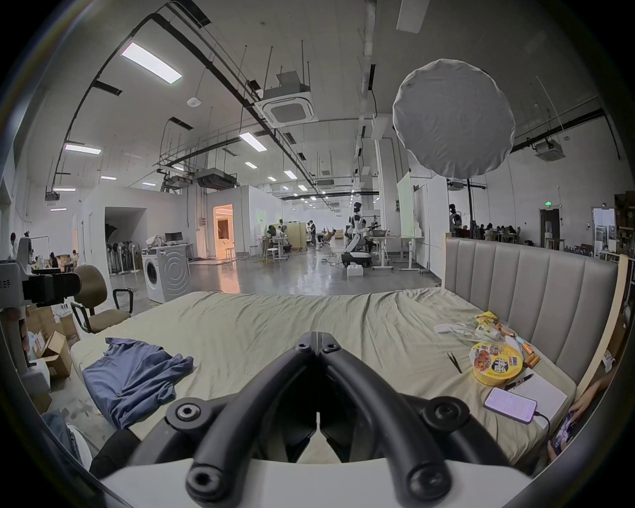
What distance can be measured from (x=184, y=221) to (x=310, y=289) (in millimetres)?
7105

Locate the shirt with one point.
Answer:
(133,378)

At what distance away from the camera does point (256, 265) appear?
5.619 m

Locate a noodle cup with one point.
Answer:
[497,364]

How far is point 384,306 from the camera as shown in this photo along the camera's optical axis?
96.4cm

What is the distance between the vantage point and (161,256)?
2064 millimetres

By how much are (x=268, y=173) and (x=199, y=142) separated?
3492mm

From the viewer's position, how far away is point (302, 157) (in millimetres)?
8499

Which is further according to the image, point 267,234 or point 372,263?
point 267,234

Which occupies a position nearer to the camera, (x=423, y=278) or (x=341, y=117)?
(x=423, y=278)

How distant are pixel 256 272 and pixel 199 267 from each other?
280.0cm

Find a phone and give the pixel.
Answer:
(511, 406)

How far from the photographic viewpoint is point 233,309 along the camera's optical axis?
3.269ft

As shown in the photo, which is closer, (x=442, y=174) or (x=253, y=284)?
(x=442, y=174)

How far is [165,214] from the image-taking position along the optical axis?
5.964 m

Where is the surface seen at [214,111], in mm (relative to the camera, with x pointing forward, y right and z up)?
(4447, -3452, 4759)

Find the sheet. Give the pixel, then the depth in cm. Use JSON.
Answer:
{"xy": [240, 319], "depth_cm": 86.9}

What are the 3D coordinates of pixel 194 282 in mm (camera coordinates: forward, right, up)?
(3679, -2821, -652)

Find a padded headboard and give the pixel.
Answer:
[533, 275]

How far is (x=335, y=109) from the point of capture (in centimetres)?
524.6

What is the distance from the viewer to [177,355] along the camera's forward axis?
49.2cm

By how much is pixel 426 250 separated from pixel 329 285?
2.138 m
